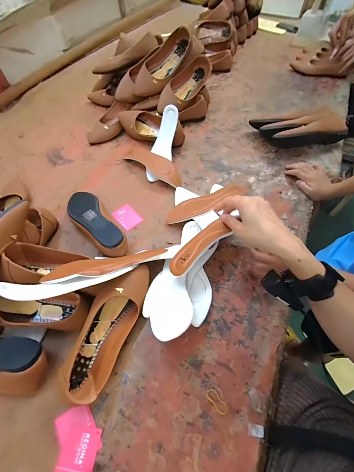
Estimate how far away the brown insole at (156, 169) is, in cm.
64.0
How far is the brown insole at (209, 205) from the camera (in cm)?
56.0
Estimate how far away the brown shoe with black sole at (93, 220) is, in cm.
51.1
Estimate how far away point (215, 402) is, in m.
0.356
